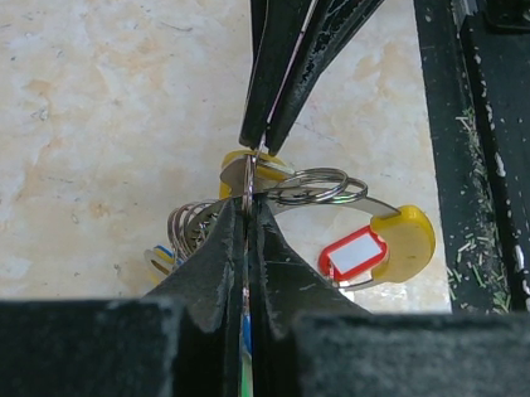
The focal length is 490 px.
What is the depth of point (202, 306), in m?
0.076
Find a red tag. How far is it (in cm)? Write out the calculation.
Location: (355, 253)
Edges: (342, 238), (361, 272)
Size in the image = sqrt((361 - 342)^2 + (272 - 238)^2) = 39 px
Real size ≈ 2.2 cm
Depth = focal length * real size / size in the image = 490 * 2.2 / 39 = 27.6 cm
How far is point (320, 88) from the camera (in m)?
0.354
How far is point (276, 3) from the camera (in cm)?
12.6
